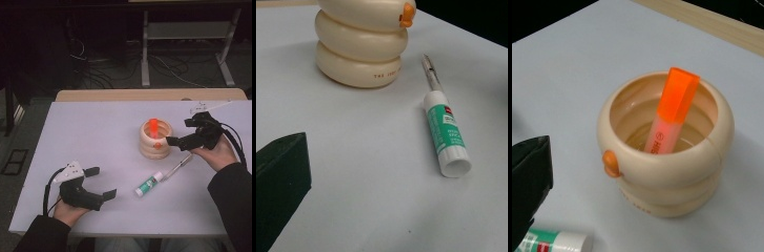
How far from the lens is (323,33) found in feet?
0.764

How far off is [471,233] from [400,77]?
208 mm

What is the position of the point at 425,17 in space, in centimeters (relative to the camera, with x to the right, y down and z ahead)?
(10.7, -26.8, 55.5)

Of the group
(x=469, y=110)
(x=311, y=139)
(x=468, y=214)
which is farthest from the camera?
(x=469, y=110)

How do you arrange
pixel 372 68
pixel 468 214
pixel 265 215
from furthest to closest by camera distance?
1. pixel 372 68
2. pixel 468 214
3. pixel 265 215

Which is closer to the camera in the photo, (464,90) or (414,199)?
(414,199)

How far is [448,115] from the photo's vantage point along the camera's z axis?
0.701 feet

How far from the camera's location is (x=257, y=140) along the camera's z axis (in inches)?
7.31

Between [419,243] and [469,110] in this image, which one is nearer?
[419,243]

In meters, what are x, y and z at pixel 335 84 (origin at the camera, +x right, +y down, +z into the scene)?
(-0.051, -0.046, 0.262)

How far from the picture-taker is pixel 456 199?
0.582ft

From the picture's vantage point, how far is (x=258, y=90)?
23.1cm

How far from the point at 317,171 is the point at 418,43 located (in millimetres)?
323

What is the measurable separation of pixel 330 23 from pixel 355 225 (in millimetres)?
183

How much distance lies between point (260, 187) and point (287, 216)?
0.061 ft

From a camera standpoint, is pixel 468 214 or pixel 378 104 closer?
pixel 468 214

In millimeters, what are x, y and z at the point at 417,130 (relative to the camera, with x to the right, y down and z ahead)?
(36, 4, 231)

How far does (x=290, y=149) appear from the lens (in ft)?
0.254

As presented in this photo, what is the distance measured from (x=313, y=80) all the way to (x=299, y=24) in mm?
159

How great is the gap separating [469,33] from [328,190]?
52.1 cm

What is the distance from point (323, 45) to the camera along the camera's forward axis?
25.0cm

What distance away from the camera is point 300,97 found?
0.235 metres

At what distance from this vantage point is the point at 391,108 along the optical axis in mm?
249
